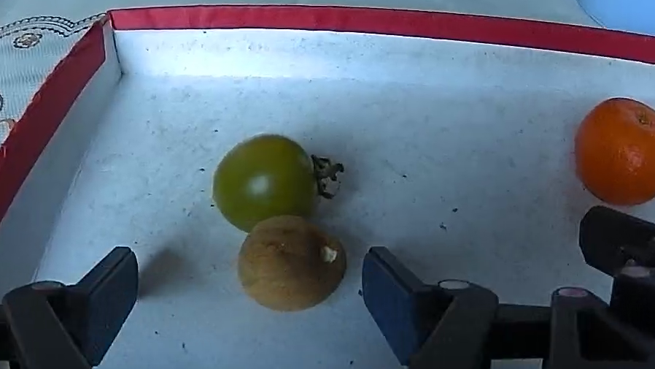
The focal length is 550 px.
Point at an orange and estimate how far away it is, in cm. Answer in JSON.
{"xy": [623, 146], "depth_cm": 16.8}
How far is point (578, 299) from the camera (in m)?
0.085
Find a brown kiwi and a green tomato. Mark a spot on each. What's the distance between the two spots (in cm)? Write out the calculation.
Brown kiwi: at (291, 265), depth ≈ 14.9 cm
Green tomato: at (262, 180), depth ≈ 16.8 cm
Difference in the image plane ≈ 2.3 cm
Depth difference = 16.8 - 14.9 = 1.9 cm
Total distance = √(difference in the image plane² + depth difference²) = √(2.3² + 1.9²) = 3.0 cm
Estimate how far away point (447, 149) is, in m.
0.212
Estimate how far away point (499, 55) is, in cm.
23.4
